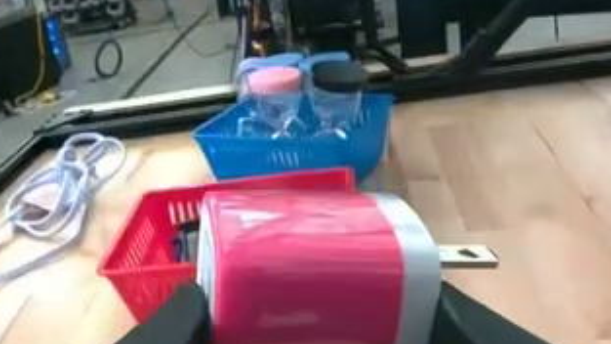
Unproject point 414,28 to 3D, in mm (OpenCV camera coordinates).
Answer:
(173, -230, 1044)

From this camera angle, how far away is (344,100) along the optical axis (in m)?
0.49

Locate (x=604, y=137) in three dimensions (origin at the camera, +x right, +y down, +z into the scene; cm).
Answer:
(25.6, -2.9, 56.7)

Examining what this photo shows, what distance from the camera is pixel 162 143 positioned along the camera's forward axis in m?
0.72

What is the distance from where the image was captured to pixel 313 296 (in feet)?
0.30

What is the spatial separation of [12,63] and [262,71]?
166.10 inches

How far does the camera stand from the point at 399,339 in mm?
95

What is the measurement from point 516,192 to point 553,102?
0.660ft

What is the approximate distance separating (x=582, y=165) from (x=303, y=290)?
488mm

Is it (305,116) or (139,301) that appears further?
(305,116)

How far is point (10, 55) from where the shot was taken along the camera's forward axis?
4191mm

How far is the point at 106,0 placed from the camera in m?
5.04

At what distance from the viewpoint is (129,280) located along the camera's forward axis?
360 mm

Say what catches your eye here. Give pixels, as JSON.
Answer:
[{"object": "red tray", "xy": [194, 239]}]

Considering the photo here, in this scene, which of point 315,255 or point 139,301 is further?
point 139,301

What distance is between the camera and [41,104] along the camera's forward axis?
4228 millimetres

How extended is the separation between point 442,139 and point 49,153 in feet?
1.49

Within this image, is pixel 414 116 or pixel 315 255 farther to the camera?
pixel 414 116
